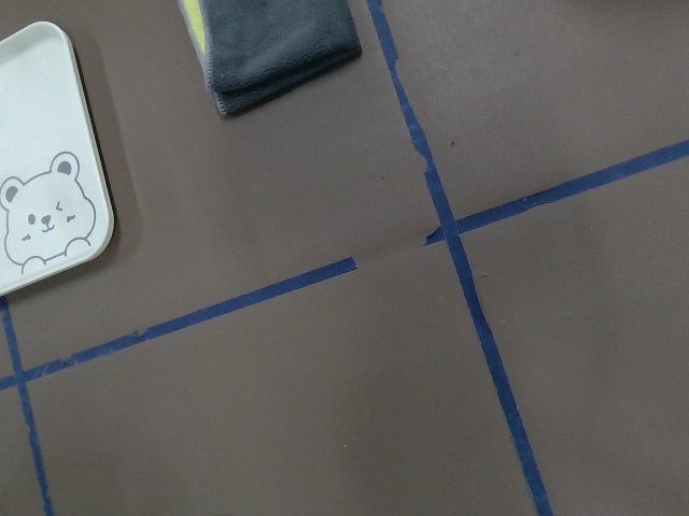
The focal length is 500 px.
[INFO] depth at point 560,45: 33.7 centimetres.
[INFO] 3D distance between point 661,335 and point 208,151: 35.1 centimetres.
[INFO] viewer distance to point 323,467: 36.6 centimetres.
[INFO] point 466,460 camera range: 33.9 centimetres.
